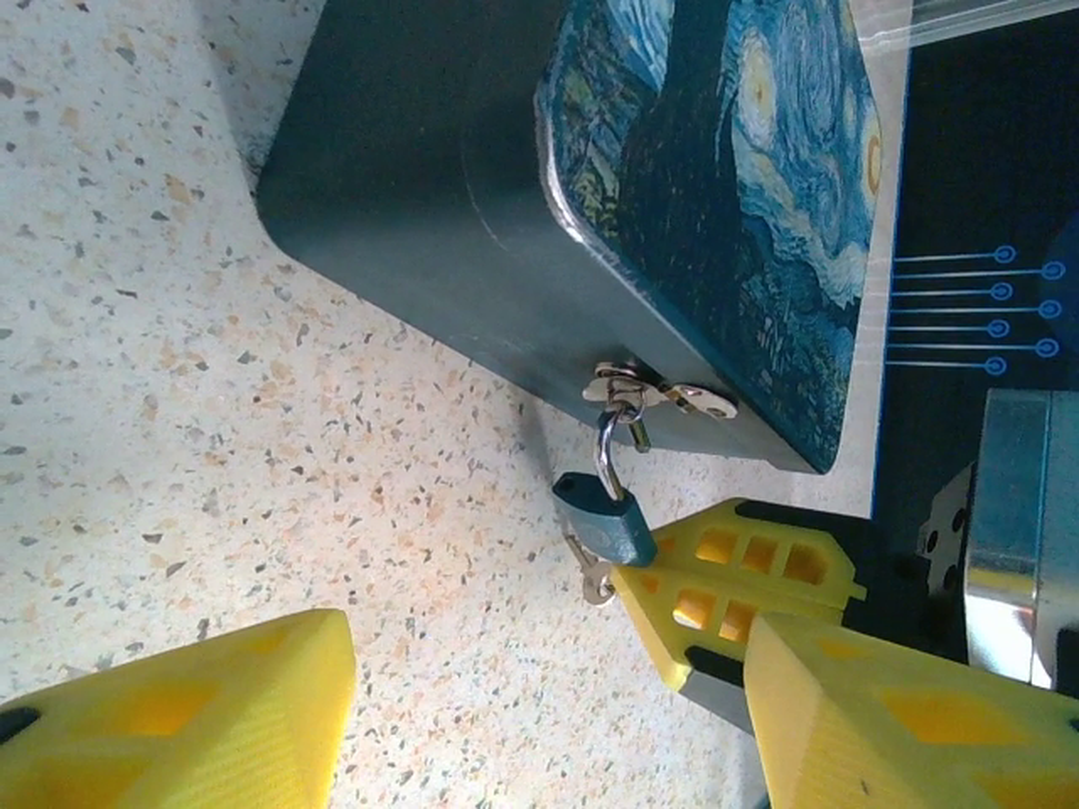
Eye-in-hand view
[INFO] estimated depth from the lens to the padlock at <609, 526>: 17.0cm
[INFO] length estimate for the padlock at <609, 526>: 3.1cm
